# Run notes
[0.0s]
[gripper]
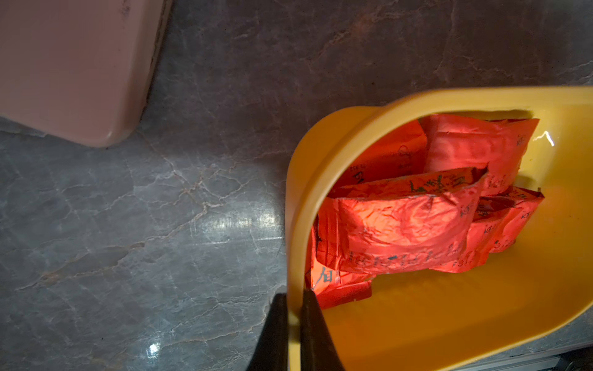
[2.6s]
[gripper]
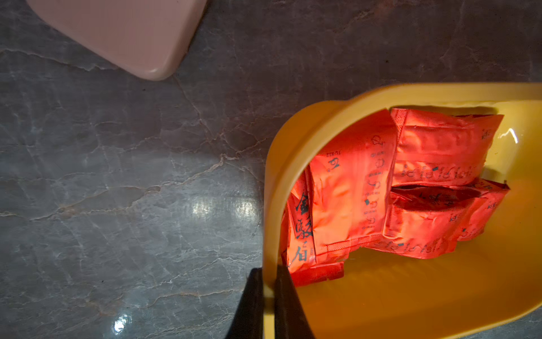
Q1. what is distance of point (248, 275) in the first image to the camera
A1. 0.175 metres, roughly.

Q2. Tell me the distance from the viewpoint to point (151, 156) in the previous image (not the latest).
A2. It's roughly 0.133 metres from the lens.

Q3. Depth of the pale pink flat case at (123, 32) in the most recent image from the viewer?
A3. 0.093 metres, roughly.

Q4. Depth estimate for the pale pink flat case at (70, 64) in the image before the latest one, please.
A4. Maybe 0.089 metres.

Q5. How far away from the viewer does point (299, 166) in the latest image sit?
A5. Looks like 0.063 metres.

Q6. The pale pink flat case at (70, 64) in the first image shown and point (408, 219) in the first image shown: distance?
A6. approx 0.166 metres

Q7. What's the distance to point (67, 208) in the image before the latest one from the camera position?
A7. 0.136 metres.

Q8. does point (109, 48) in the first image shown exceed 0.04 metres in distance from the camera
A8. yes

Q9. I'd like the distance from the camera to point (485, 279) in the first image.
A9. Looks like 0.184 metres.

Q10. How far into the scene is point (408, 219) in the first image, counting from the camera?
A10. Point (408, 219) in the first image sits about 0.100 metres away.

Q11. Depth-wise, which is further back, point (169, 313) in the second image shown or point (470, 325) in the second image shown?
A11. Point (169, 313) in the second image shown is the farther one.

